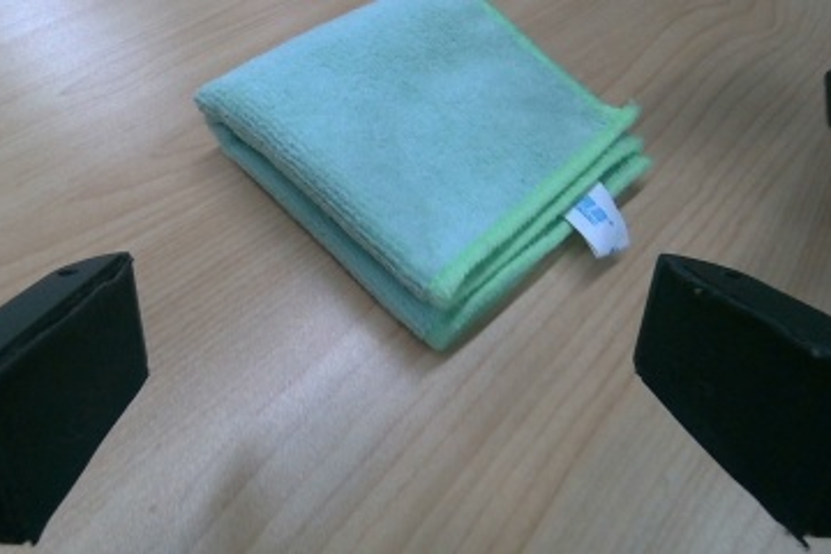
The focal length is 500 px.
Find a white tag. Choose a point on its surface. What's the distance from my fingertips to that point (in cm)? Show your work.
Where the fingertips would meet: at (402, 286), depth ≈ 11.2 cm
White tag: at (594, 215), depth ≈ 17.0 cm
Ahead = object depth - fingertip depth = 17.0 - 11.2 = 5.8 cm
Right of the fingertips ≈ 7.0 cm
Down from the fingertips ≈ -2.3 cm
Total distance = √(ahead² + right² + down²) = √(5.8² + 7.0² + (-2.3)²) = 9.4 cm
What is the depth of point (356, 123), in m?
0.17
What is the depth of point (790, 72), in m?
0.24
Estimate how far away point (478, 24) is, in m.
0.20
